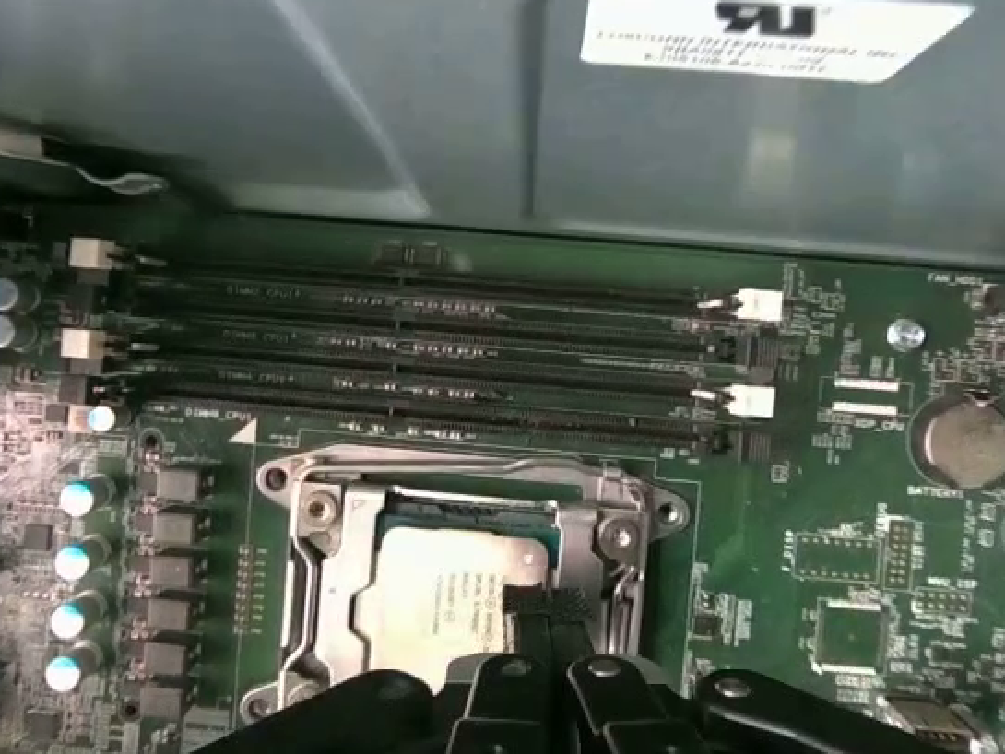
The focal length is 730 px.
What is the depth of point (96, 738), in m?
0.179
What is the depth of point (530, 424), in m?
0.174
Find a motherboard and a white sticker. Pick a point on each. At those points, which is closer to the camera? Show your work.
Motherboard: at (248, 463), depth: about 17.8 cm
White sticker: at (775, 34), depth: about 6.4 cm
Depths: 6.4 < 17.8
Answer: white sticker
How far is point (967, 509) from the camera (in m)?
0.173
